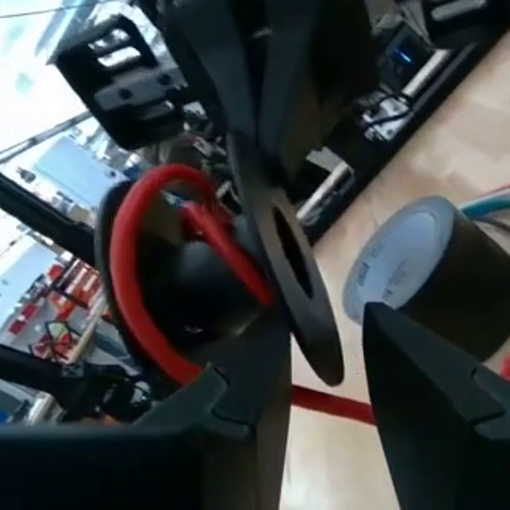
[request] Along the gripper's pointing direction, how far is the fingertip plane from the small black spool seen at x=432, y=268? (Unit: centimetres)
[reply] Still 17.0 centimetres.
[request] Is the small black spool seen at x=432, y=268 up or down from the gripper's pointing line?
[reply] Move the gripper down.
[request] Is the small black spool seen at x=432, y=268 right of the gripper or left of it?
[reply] Pretty sure it's right.
